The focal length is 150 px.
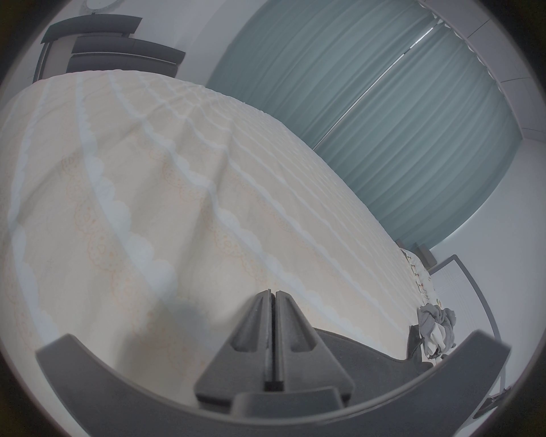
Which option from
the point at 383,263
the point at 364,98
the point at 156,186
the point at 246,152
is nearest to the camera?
the point at 156,186

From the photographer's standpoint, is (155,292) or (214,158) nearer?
(155,292)

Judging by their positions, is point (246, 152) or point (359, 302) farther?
point (246, 152)

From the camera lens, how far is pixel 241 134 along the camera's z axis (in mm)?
284

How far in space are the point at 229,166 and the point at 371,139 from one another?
1.48 metres

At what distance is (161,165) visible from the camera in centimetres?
10.8

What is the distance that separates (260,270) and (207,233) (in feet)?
0.17

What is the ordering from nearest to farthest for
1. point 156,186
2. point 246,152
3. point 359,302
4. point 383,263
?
point 156,186, point 359,302, point 246,152, point 383,263

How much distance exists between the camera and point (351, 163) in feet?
4.09

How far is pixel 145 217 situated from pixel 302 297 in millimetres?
140

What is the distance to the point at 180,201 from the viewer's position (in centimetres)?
10.4

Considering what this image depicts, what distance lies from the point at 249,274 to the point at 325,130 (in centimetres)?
150.6

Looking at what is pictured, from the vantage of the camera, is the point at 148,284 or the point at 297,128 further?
the point at 297,128

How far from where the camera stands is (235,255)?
110mm

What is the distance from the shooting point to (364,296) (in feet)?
0.63

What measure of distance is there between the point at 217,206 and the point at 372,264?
347mm

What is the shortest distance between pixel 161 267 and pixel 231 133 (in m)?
0.26

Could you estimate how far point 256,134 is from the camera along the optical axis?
1.146ft

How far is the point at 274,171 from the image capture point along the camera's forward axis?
0.846 feet

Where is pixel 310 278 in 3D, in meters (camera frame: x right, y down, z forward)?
(0.040, 0.063, 0.145)

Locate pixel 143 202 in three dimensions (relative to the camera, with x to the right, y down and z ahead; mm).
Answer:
(-91, -12, 83)

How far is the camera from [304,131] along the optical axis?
1287mm

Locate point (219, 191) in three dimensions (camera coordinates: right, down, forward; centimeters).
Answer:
(-5.2, -2.7, 14.1)
